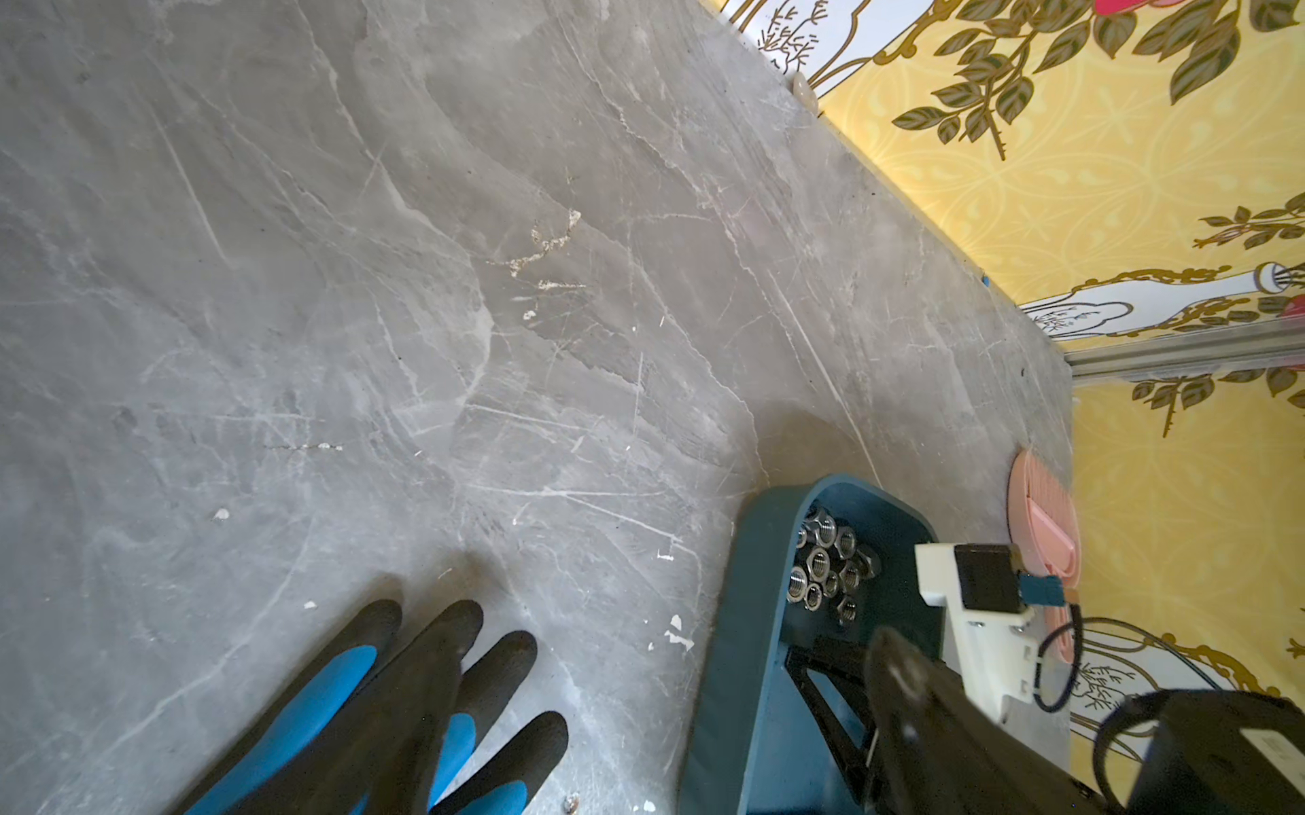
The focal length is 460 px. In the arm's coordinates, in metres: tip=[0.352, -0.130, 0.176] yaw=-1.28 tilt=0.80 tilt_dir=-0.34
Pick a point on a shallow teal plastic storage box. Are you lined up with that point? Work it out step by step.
Shallow teal plastic storage box: at (731, 771)
Going straight down, the gripper lands at: (489, 542)
Error right in the picture ≈ 0.116 m
Error up in the picture ≈ -0.112 m
Picture right, in the arm's axes = (cos(yaw), sin(yaw)) = (cos(-1.28), sin(-1.28)) = (0.287, -0.958)
Picture up, in the arm's axes = (-sin(yaw), cos(yaw)) = (0.958, 0.287)
Move = error right × picture right + error up × picture up = 0.116 × (0.287, -0.958) + (-0.112) × (0.958, 0.287) = (-0.074, -0.143) m
Target = tip + move = (0.352, -0.130) + (-0.074, -0.143) = (0.278, -0.273) m
Length of the move = √((-0.074)² + (-0.143)²) = 0.161 m
Lined up (within 0.02 m)? 0.161 ≥ 0.02, so no
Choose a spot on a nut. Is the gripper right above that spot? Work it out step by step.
Nut: at (818, 562)
Going straight down, the gripper lands at: (489, 542)
Error right in the picture ≈ 0.241 m
Error up in the picture ≈ -0.032 m
Picture right, in the arm's axes = (cos(yaw), sin(yaw)) = (cos(-1.28), sin(-1.28)) = (0.287, -0.958)
Picture up, in the arm's axes = (-sin(yaw), cos(yaw)) = (0.958, 0.287)
Move = error right × picture right + error up × picture up = 0.241 × (0.287, -0.958) + (-0.032) × (0.958, 0.287) = (0.039, -0.240) m
Target = tip + move = (0.352, -0.130) + (0.039, -0.240) = (0.391, -0.370) m
Length of the move = √(0.039² + (-0.240)²) = 0.243 m
Lined up (within 0.02 m)? 0.243 ≥ 0.02, so no
